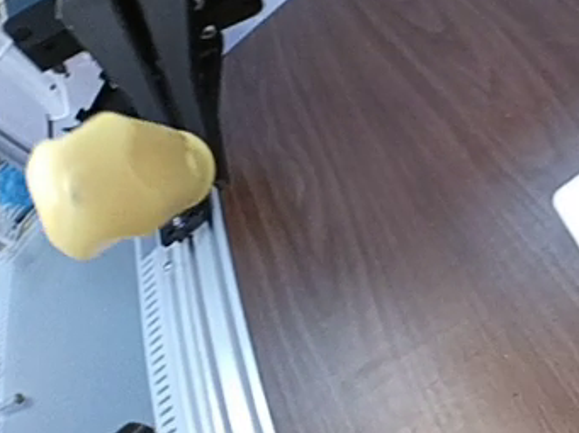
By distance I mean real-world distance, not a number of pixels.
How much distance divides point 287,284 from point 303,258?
0.024 m

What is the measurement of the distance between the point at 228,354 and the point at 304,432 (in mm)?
110

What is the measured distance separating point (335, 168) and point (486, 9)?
0.193 m

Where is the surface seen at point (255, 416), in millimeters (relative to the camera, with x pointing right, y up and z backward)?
(-30, -154, -429)

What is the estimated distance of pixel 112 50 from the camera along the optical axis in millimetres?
176

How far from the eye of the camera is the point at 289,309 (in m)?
0.455

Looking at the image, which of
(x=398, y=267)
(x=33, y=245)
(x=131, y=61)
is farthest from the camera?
(x=33, y=245)

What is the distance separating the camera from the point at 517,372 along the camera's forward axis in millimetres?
312

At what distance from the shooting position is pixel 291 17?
0.663 metres

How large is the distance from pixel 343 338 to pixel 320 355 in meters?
0.023

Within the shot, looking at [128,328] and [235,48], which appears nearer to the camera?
[128,328]

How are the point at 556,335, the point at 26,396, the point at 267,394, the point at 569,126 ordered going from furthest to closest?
the point at 26,396 > the point at 267,394 > the point at 569,126 > the point at 556,335

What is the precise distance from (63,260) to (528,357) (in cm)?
64.5

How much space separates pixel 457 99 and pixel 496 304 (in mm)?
176

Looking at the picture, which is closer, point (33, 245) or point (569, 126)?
point (569, 126)

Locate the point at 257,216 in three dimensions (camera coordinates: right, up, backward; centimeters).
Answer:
(-3.0, 0.0, -53.3)

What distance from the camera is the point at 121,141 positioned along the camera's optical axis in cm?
7.4

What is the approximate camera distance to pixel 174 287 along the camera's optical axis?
1.858ft

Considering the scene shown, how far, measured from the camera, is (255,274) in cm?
50.1

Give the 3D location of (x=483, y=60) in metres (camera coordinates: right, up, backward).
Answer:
(0.155, 0.126, -0.435)

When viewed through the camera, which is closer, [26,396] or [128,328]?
[128,328]

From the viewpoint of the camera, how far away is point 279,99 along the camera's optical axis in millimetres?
597

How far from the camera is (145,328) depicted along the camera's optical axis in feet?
1.867
